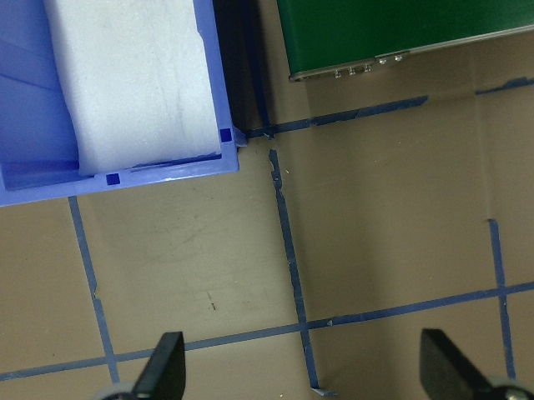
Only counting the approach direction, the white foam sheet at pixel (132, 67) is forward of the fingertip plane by 26.2 centimetres.
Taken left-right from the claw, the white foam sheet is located 15.7 centimetres left.
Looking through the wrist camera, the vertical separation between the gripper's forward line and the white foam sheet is 16.9 centimetres up.
